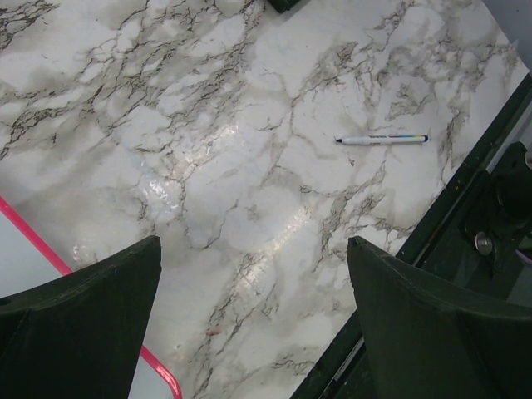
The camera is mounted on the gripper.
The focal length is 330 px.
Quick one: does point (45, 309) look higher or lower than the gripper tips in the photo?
Point (45, 309) is lower in the photo.

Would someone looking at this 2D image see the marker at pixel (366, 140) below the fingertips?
No.

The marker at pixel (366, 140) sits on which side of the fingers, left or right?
Easy: right.

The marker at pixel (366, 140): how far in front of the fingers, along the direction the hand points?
208 mm more.

